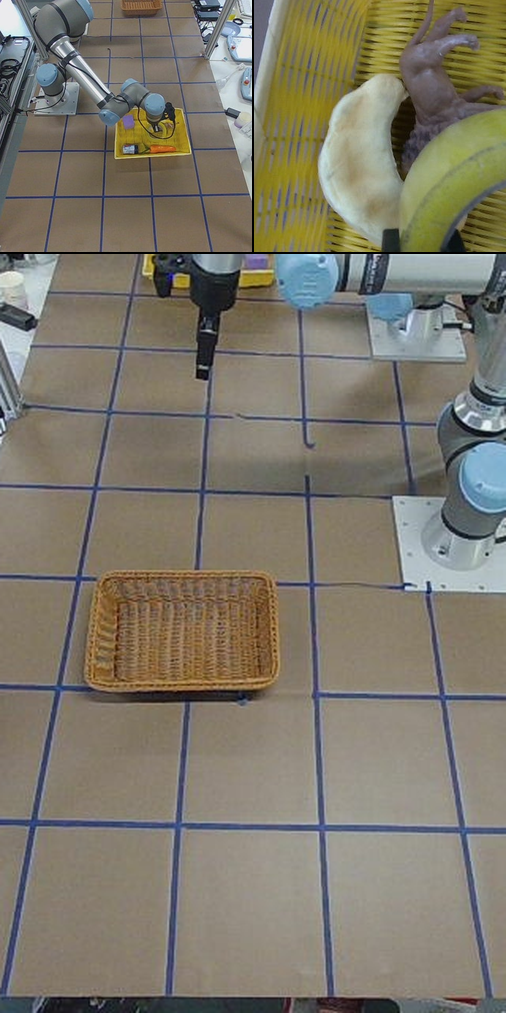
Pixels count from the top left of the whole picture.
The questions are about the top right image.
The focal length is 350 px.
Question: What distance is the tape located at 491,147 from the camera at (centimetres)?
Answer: Estimated at 12.4 cm.

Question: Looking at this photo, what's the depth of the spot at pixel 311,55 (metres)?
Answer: 0.228 m or so.

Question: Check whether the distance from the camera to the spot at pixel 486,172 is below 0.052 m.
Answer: no

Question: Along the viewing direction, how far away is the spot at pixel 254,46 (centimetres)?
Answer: Depth: 28.6 cm.

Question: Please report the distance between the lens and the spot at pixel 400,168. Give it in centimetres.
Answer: Roughly 22.3 cm from the viewpoint.

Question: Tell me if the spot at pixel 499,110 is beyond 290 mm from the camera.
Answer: no

